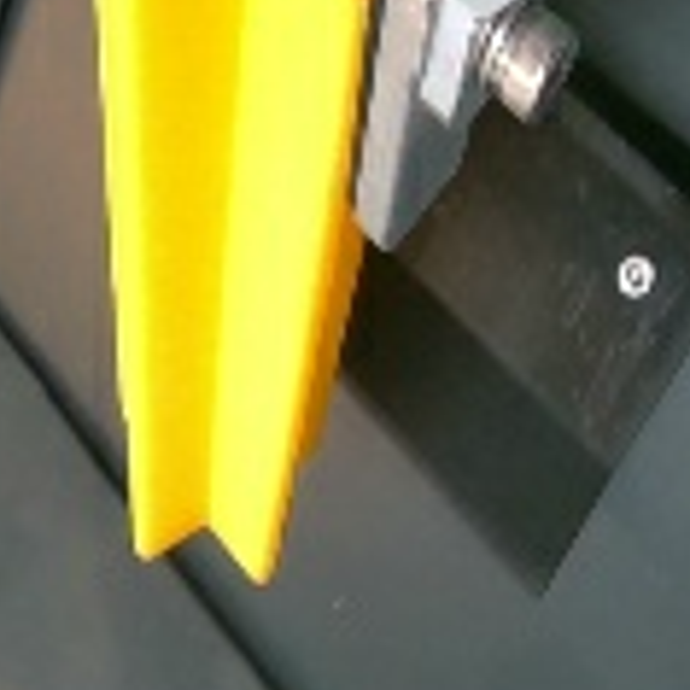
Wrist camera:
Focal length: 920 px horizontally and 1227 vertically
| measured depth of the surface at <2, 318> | 43.5 cm |
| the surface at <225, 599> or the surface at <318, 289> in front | the surface at <318, 289> |
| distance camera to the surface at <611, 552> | 32.6 cm |
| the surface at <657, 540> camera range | 31.9 cm |
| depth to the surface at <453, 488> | 30.7 cm |
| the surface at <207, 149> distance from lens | 14.1 cm |
